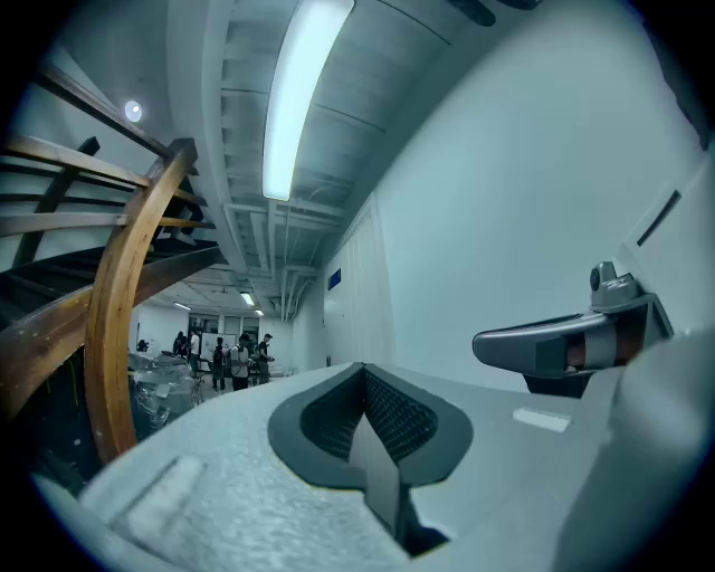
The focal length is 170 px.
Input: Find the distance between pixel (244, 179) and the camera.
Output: ~1.131 metres
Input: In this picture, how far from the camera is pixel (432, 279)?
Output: ~0.537 metres
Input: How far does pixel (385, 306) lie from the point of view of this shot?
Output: ~0.754 metres
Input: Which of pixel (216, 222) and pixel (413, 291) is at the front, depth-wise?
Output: pixel (413, 291)
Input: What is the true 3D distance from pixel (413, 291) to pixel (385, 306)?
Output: ~0.182 metres
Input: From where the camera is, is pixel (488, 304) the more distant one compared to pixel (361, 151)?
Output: no
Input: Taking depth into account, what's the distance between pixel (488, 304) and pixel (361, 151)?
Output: ~1.269 metres
